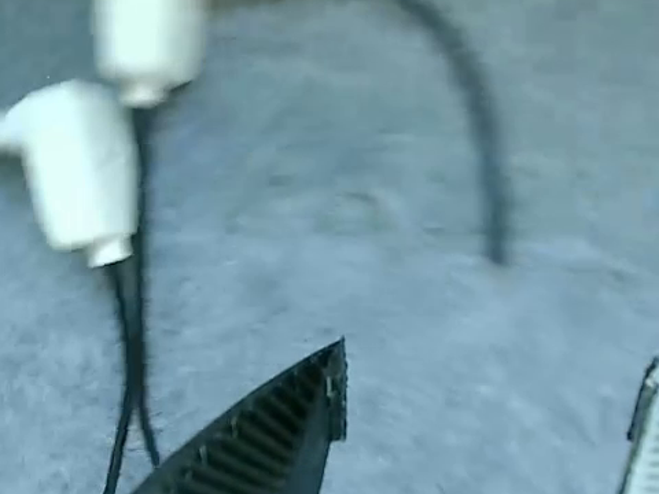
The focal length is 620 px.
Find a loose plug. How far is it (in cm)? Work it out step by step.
Location: (70, 172)
Edges: (31, 197), (117, 101)
Span in the image = √((117 - 31)² + (197 - 101)²) = 129 px
True span ≈ 4.0 cm
Depth = focal length × true span / span in the image = 620 × 4.0 / 129 = 19.2 cm
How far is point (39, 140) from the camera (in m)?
0.187
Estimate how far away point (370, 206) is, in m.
0.201
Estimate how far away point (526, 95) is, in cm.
18.8
